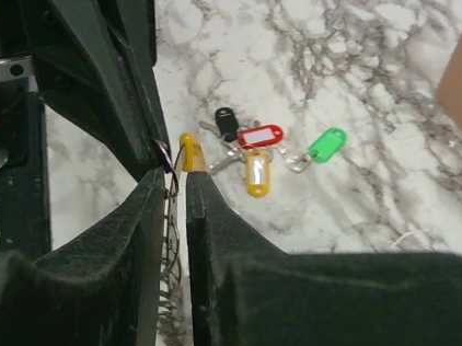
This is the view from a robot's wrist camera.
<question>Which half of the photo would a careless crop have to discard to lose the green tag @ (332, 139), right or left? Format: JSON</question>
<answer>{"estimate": "right"}</answer>
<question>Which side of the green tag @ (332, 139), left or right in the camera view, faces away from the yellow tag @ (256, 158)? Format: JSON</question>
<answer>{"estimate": "right"}</answer>
